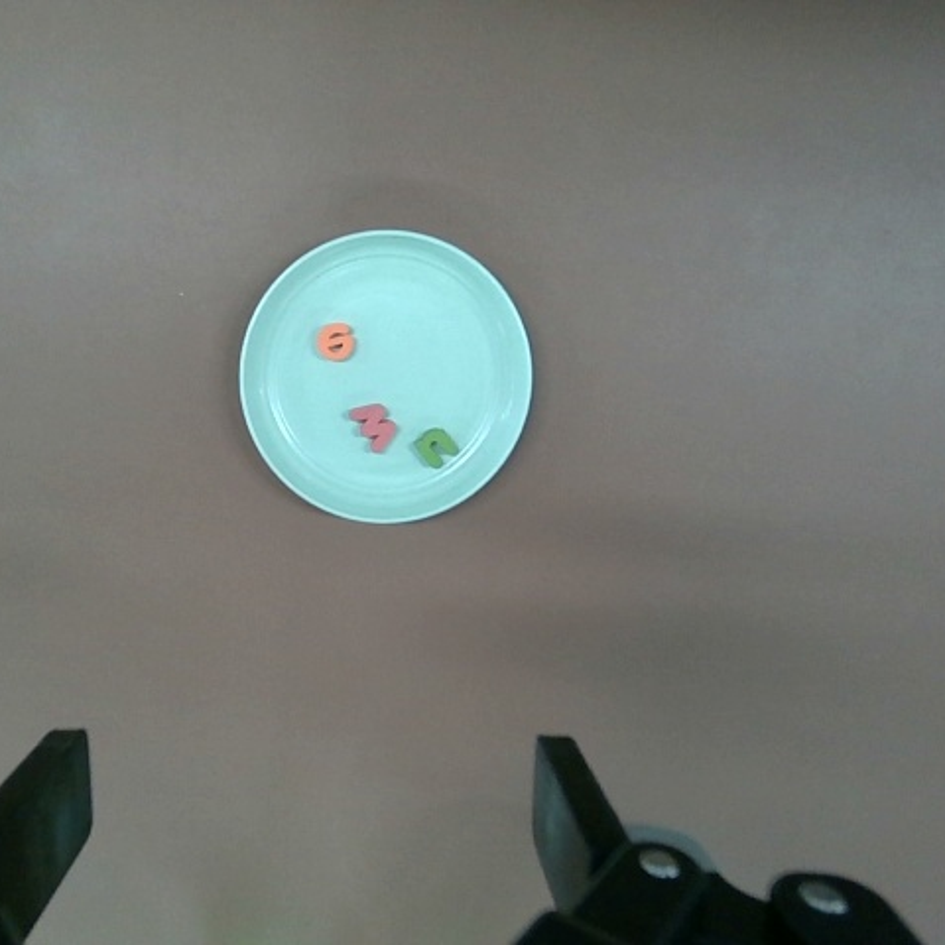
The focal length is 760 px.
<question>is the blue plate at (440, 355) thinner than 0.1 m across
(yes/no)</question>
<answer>no</answer>
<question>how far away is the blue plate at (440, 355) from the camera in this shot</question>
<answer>53.2 cm from the camera.</answer>
